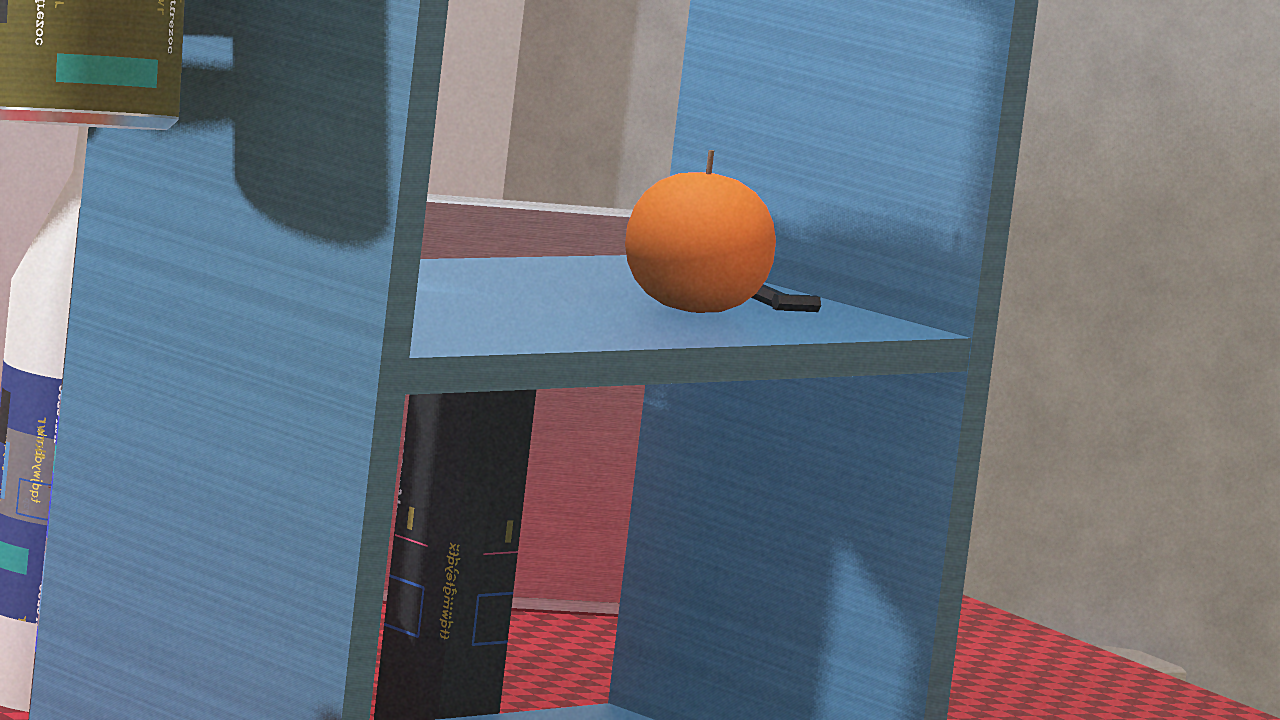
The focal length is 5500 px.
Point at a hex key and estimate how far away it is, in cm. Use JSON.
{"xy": [787, 300], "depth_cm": 235.3}
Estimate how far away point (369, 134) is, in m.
2.115
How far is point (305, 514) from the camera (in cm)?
215.0
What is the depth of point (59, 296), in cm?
240.0
